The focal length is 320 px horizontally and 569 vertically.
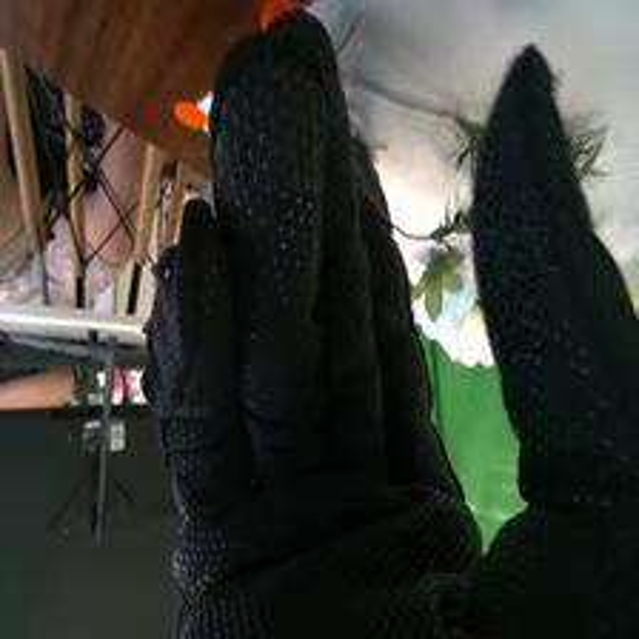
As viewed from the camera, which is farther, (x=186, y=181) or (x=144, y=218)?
(x=186, y=181)

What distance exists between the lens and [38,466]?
619 millimetres

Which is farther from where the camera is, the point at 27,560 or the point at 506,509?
the point at 506,509

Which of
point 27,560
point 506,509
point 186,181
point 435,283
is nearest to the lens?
point 435,283

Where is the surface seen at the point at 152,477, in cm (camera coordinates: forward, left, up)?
(75.4, 40.0, -21.2)

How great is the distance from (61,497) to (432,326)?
29.46 inches

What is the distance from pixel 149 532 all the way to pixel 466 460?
43.80 inches

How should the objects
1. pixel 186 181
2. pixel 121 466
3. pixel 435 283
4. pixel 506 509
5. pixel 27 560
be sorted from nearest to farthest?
pixel 435 283, pixel 27 560, pixel 121 466, pixel 186 181, pixel 506 509

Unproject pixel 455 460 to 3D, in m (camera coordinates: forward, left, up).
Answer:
(1.303, -0.537, -0.327)

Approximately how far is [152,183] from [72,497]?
406 millimetres

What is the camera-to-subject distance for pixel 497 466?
1.218 meters

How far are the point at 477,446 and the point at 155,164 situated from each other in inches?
48.15

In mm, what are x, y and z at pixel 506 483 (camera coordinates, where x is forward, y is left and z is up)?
(1198, -687, -350)

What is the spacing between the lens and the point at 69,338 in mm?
646

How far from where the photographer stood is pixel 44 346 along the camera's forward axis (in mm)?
641

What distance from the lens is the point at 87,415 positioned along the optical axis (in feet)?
2.258

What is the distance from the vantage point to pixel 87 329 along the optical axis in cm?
57.7

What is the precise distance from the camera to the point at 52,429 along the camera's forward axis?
64.4 cm

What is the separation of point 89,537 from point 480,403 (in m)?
1.263

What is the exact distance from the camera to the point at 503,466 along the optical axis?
1.208m

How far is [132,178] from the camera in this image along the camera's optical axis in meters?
0.962

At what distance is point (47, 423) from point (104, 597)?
0.754 feet

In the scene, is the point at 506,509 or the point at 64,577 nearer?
the point at 64,577
